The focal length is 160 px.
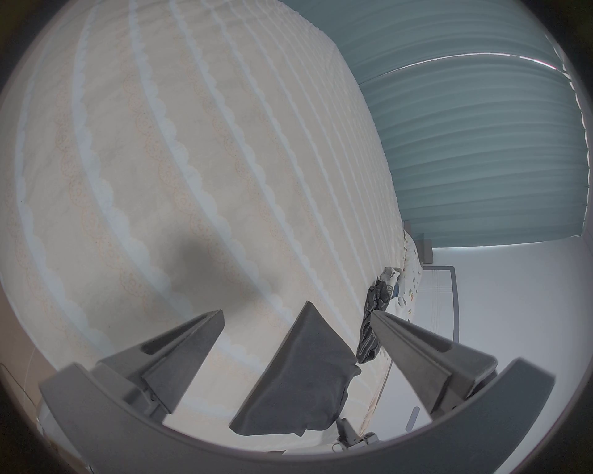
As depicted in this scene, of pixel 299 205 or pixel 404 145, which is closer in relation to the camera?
pixel 299 205

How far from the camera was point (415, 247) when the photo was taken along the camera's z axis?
3.624ft

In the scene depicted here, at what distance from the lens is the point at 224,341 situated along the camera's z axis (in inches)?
5.53

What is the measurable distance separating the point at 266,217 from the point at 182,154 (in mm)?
115

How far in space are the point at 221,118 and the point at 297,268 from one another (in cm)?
21.9

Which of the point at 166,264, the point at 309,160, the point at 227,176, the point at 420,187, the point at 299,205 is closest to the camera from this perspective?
the point at 166,264

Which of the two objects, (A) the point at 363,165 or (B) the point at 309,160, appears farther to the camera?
(A) the point at 363,165

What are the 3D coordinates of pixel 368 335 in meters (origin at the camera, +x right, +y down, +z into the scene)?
(0.213, 0.287, 0.397)

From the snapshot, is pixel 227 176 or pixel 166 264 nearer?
pixel 166 264

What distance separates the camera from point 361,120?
0.59 m

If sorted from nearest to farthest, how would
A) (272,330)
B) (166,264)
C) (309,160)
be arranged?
(166,264)
(272,330)
(309,160)

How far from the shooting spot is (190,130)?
0.12m

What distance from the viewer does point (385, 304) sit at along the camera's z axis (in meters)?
0.43

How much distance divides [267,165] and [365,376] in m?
0.76

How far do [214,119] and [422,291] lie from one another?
62.24 inches

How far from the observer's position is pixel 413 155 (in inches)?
41.79

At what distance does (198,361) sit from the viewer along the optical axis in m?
0.06

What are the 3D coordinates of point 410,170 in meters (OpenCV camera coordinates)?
(0.995, -0.580, 1.149)

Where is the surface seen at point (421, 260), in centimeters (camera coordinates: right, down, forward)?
(121.2, 22.4, 129.2)

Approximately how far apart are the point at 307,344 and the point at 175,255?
0.21 metres

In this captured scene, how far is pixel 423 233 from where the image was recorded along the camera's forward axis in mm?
1415

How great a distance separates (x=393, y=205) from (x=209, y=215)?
3.467ft

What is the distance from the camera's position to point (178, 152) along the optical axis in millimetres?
119
